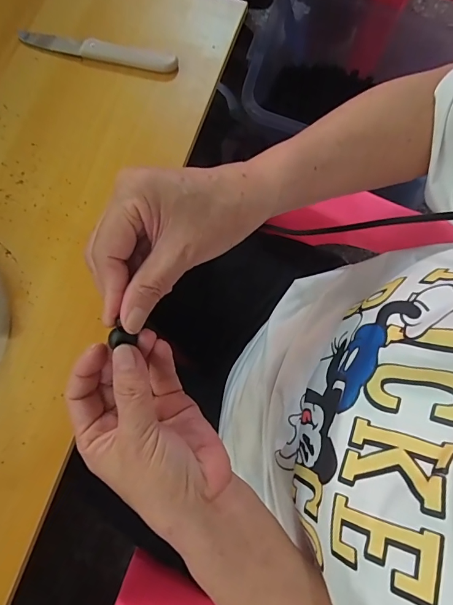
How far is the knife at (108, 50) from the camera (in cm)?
39.2
